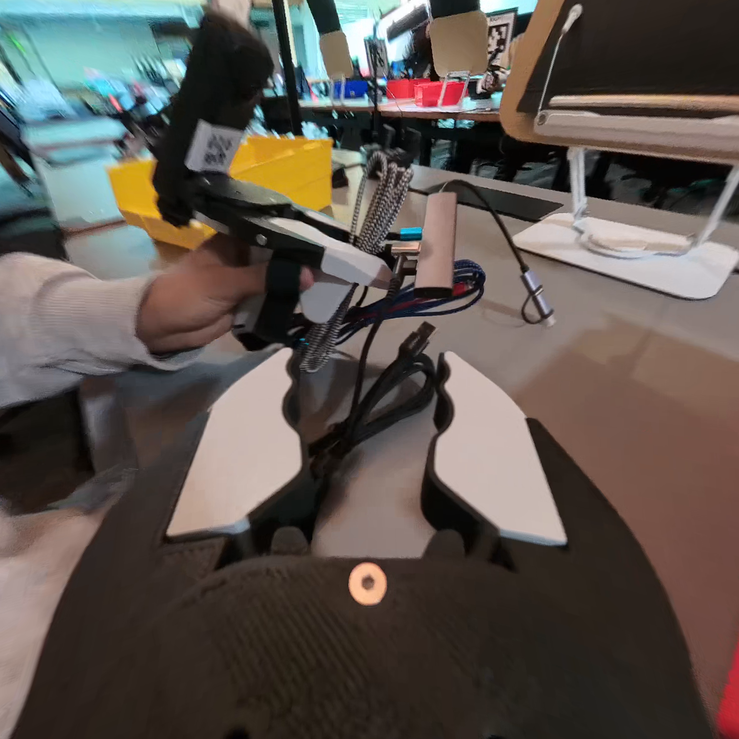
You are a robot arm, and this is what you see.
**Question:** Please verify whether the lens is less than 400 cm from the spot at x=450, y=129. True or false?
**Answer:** True

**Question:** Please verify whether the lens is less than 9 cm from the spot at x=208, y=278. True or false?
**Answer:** False

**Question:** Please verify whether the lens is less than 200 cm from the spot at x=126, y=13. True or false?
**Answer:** False

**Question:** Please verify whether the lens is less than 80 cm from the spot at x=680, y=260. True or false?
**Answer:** True

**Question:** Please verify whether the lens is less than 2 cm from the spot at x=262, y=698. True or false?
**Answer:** False

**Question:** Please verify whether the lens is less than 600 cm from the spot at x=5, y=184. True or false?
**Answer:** True

